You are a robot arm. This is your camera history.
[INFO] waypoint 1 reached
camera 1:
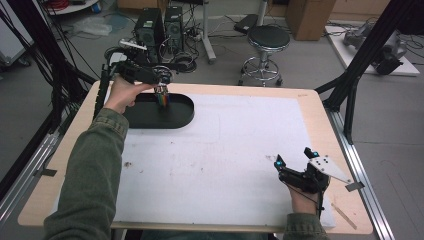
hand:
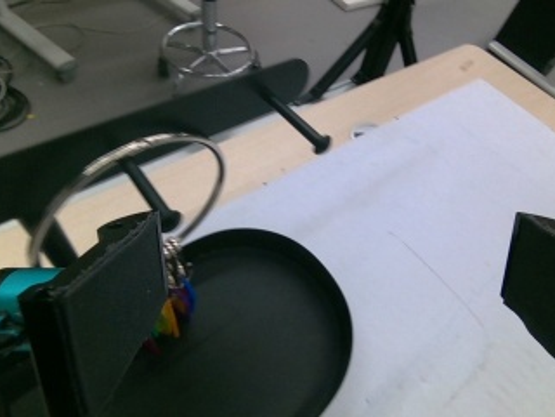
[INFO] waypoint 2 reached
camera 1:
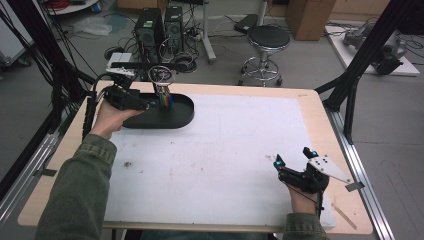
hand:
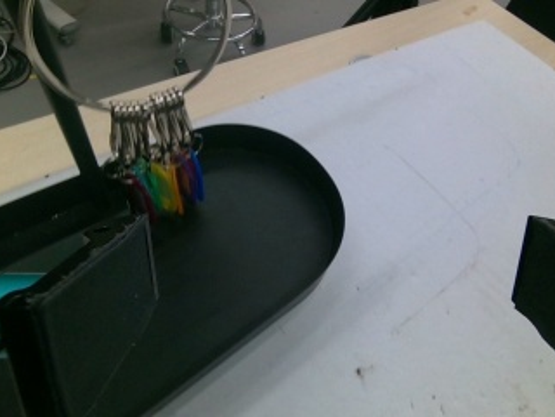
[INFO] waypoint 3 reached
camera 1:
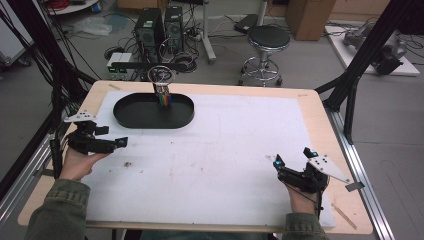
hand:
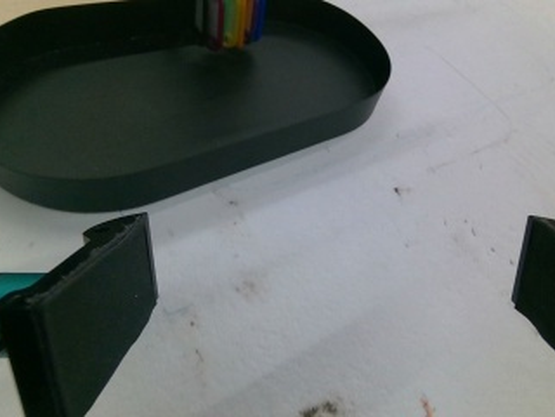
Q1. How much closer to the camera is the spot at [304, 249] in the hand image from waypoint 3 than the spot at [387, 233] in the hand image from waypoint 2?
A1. 0.085 m

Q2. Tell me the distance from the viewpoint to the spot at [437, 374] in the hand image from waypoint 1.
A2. 0.287 m

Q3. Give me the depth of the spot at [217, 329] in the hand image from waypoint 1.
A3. 0.285 m

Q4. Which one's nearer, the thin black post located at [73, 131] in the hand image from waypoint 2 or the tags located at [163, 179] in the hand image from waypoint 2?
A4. the thin black post

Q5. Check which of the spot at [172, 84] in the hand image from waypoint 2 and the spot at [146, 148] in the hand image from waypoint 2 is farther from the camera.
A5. the spot at [172, 84] in the hand image from waypoint 2

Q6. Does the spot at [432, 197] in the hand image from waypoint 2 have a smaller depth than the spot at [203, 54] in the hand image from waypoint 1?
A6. yep

